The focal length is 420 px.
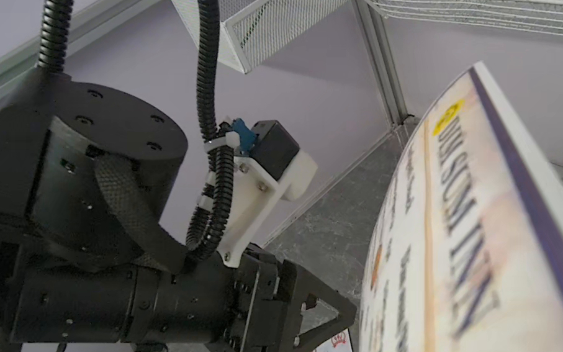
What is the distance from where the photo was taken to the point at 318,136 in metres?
0.781

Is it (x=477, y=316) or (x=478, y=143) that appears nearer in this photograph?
(x=477, y=316)

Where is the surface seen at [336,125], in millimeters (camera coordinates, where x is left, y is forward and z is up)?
(-108, 792, 85)

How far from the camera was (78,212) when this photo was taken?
0.174 m

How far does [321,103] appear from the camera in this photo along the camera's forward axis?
767 mm

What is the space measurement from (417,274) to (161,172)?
0.133 meters

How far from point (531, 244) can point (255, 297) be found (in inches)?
7.26

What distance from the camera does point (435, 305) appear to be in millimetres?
67

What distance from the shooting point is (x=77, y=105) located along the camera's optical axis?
0.616ft

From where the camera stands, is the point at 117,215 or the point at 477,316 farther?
the point at 117,215

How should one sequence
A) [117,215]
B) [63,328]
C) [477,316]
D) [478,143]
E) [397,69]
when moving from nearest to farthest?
1. [477,316]
2. [478,143]
3. [117,215]
4. [63,328]
5. [397,69]

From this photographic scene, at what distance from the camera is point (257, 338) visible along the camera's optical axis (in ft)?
0.742

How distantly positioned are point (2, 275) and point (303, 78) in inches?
23.89

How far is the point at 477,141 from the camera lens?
8.6 centimetres

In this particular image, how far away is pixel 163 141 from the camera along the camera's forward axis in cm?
19.5

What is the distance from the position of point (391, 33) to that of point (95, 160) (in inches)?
26.77

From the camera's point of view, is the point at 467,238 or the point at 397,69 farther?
the point at 397,69

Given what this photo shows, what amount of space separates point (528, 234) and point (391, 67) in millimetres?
774

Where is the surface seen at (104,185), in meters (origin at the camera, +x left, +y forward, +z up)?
(0.064, 0.170, -0.005)

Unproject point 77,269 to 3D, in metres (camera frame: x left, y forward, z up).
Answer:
(0.085, 0.193, -0.039)

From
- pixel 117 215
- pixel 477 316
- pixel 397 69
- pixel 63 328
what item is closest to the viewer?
pixel 477 316

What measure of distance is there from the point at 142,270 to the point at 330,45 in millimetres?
609

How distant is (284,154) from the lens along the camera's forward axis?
0.251 m
